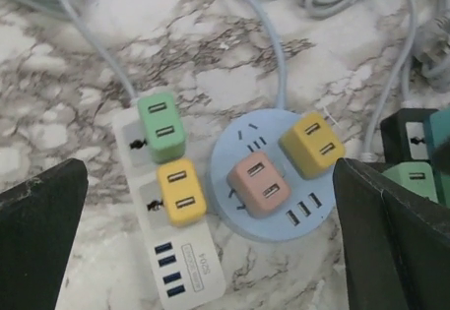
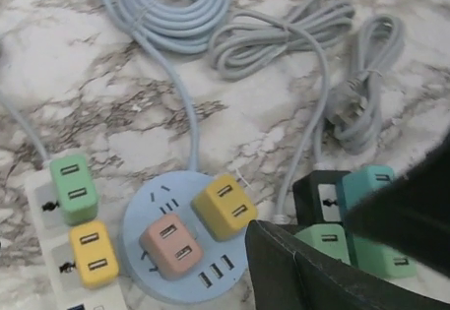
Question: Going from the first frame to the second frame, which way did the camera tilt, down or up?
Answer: up

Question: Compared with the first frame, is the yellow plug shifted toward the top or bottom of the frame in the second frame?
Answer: bottom

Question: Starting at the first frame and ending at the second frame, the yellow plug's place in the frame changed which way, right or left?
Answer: left

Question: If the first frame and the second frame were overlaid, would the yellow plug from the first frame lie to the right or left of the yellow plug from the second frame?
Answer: right

